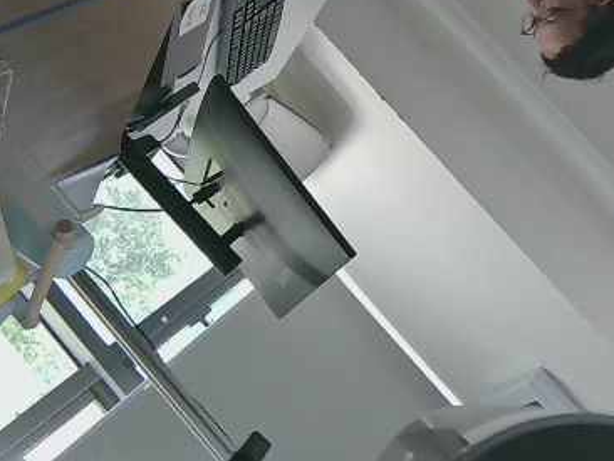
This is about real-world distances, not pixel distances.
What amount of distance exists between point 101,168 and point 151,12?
1.214ft

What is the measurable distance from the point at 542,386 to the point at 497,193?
66.4 cm

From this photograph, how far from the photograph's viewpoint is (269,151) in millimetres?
1063

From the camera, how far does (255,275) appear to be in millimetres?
1432

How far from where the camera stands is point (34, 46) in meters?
0.727

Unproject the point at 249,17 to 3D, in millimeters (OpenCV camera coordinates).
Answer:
(-101, -371, 1337)

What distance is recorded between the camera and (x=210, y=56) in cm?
140.9

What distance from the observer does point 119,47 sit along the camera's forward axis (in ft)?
2.832

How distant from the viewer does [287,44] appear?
1712 mm

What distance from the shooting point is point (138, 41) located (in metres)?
0.879

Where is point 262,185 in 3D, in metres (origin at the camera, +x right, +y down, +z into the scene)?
(-0.064, -0.066, 1.130)

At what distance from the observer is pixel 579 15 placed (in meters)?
1.643

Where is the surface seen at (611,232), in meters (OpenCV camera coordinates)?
(0.984, 0.005, 2.514)

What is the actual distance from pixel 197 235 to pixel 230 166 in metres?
0.145

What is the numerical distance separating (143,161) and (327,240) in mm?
387

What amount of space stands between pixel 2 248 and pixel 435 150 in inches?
74.94

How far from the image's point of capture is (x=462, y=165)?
2433 millimetres
